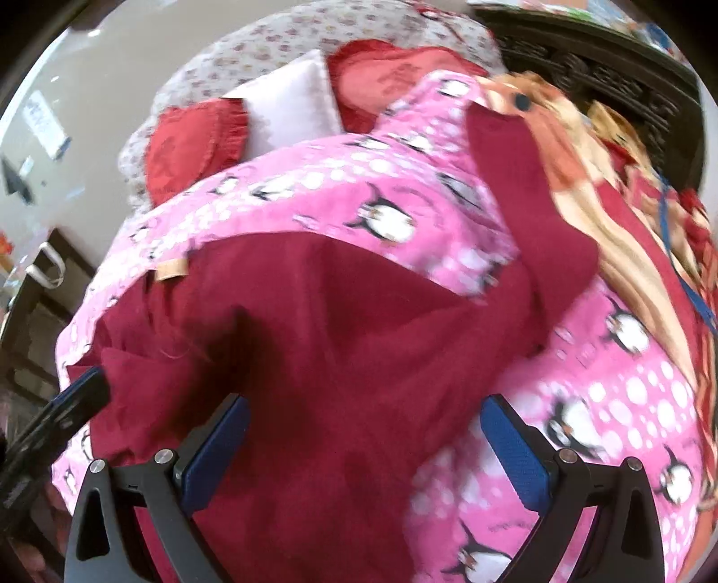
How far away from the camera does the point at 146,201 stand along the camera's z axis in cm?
67.9

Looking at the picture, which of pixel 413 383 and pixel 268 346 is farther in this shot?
pixel 268 346

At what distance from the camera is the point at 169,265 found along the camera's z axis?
0.211 meters

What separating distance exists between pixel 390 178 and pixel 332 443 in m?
0.203

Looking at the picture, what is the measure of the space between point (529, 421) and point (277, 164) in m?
0.344

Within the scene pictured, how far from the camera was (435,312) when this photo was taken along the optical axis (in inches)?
7.10

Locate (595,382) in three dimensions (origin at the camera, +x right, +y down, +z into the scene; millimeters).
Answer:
(174, 48, 147)

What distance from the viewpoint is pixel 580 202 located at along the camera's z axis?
0.182 meters

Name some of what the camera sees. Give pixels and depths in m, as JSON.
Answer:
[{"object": "dark red garment", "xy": [341, 341], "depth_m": 0.172}, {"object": "pink penguin blanket", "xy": [404, 215], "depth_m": 0.201}]

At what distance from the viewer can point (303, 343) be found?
6.77 inches

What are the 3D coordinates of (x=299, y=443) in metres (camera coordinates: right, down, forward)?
(-0.036, 0.074, 0.149)

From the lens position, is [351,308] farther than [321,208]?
No

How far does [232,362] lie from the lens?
0.177m

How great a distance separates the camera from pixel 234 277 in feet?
0.638

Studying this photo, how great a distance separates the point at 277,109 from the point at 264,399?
0.647 meters

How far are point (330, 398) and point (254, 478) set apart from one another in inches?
2.80

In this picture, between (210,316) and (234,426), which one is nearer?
(234,426)

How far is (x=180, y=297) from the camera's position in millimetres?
207
